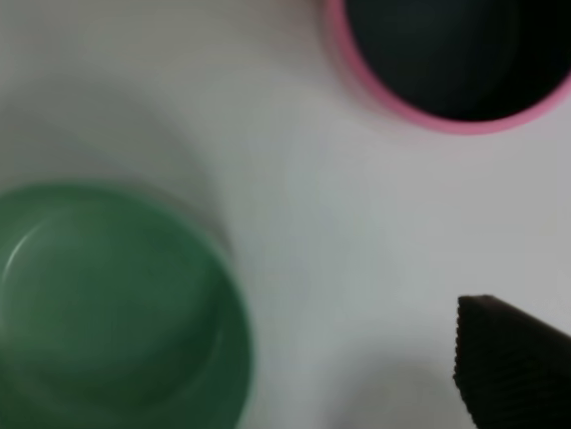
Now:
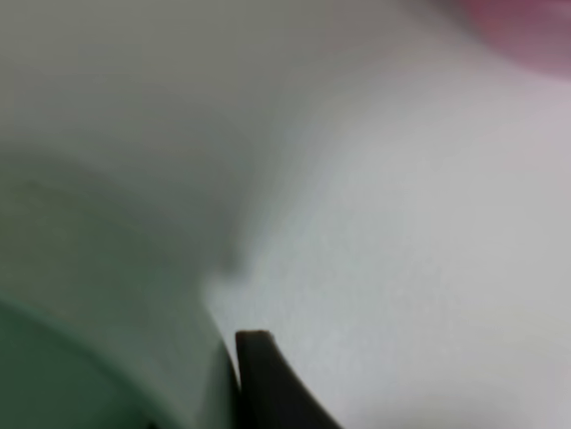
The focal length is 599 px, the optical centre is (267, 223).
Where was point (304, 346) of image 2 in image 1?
[312, 324]
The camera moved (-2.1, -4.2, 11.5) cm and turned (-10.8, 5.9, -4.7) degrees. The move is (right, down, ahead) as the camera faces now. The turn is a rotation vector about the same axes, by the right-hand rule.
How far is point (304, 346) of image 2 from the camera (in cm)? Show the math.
Match in image 1: (312, 324)
Lens distortion: small
Without the rotation = (312, 324) rotated by (10.8, -5.9, 4.7) degrees = (246, 211)
Disparity in y = 211 - 346 = -135 px
Pixels from centre = 211 - 223 = -12 px
Depth = (focal length * move down - pixels from centre * move ahead) / disparity = (599 * (-4.2) - (-12) * 11.5) / (-135) = (-2515.8 - (-138)) / (-135) = -2377.8 / (-135) = 17.6 cm
